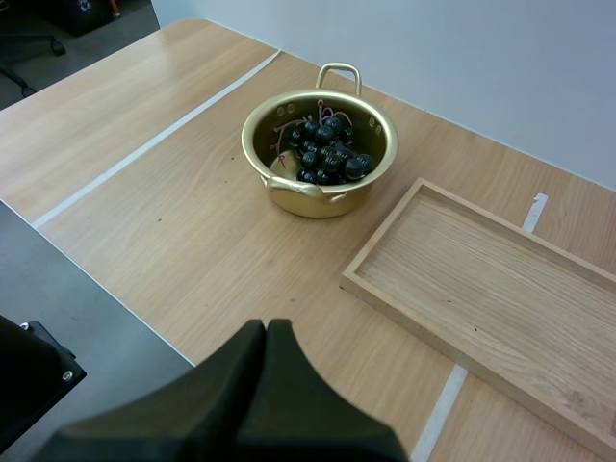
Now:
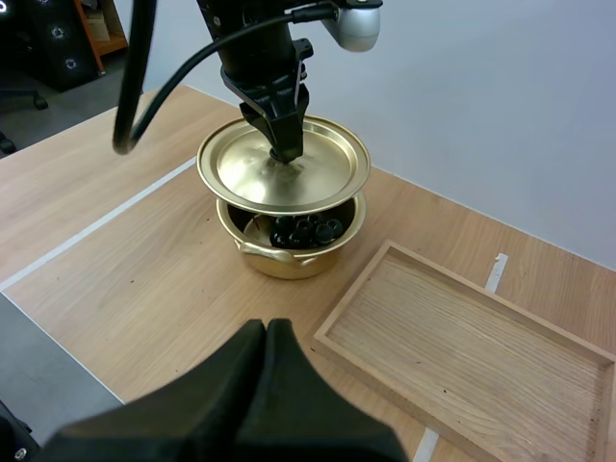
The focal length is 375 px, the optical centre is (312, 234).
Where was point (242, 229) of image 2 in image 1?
[268, 166]
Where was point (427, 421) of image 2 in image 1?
[457, 357]
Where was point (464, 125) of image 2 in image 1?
[509, 50]
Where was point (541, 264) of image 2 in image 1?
[584, 204]
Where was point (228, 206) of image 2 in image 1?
[253, 141]
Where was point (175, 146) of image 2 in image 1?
[196, 84]
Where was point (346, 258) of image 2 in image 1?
[375, 197]
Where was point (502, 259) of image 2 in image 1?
[542, 199]
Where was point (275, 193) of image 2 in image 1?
moved
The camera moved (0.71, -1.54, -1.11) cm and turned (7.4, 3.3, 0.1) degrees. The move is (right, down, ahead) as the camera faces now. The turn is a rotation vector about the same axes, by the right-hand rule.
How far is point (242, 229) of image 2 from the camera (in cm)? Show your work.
Match in image 1: (268, 166)
Lens distortion: small
Without the rotation = (268, 166) rotated by (-7.4, -3.3, -0.1) degrees = (247, 215)
Parallax in y = 215 - 229 = -14 px
Pixels from centre = 215 - 234 = -19 px
Depth = (focal length * move down - pixels from centre * move ahead) / parallax = (375 * (-1.54) - (-19) * (-1.11)) / (-14) = (-577.5 - 21.09) / (-14) = -598.59 / (-14) = 42.8 cm
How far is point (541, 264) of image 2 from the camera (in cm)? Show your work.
Match in image 1: (584, 204)
Lens distortion: small
Without the rotation = (584, 204) rotated by (-7.4, -3.3, -0.1) degrees = (552, 252)
Parallax in y = 252 - 264 = -12 px
Pixels from centre = 252 - 234 = 18 px
Depth = (focal length * move down - pixels from centre * move ahead) / parallax = (375 * (-1.54) - 18 * (-1.11)) / (-12) = (-577.5 - (-19.98)) / (-12) = -557.52 / (-12) = 46.5 cm
